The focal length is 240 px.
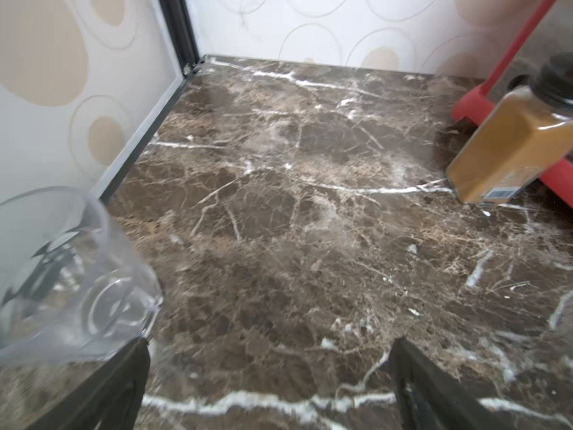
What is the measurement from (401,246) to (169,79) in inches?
16.97

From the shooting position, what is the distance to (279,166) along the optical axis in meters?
0.261

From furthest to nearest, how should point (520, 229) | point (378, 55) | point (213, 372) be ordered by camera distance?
point (378, 55) > point (520, 229) > point (213, 372)

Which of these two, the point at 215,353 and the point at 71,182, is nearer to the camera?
the point at 215,353

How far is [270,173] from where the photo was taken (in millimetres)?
255

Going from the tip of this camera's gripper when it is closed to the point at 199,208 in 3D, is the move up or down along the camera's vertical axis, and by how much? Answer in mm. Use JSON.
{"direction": "up", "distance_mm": 57}

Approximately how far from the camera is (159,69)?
14.72 inches

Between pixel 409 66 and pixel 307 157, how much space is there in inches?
10.21

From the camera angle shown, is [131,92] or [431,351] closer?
[431,351]

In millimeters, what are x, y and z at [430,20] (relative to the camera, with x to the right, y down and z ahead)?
(195, -250, 345)

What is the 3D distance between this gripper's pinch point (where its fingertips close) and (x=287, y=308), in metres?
0.092

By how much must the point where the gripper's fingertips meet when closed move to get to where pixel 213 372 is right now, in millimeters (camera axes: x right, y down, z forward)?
(-43, 51, 66)

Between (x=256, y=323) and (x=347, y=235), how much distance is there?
10.4 cm

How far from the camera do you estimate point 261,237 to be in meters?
0.216

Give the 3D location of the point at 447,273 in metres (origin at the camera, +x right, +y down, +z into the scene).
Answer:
(0.128, 0.044, 0.203)

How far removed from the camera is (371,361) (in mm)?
169

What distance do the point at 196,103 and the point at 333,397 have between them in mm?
335

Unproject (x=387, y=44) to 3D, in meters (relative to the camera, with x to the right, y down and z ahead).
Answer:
(0.149, -0.239, 0.372)

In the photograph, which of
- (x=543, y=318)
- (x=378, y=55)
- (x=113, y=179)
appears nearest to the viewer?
(x=543, y=318)

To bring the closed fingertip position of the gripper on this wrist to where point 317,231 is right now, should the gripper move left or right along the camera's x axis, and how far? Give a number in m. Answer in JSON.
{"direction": "right", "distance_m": 0.034}

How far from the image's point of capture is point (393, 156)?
0.270 m

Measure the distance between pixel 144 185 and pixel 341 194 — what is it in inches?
8.07

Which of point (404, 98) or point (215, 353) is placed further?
point (404, 98)

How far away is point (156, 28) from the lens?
1.170 feet

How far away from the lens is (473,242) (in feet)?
0.716

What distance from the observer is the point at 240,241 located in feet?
0.698

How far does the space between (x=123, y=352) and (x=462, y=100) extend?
1.159 feet
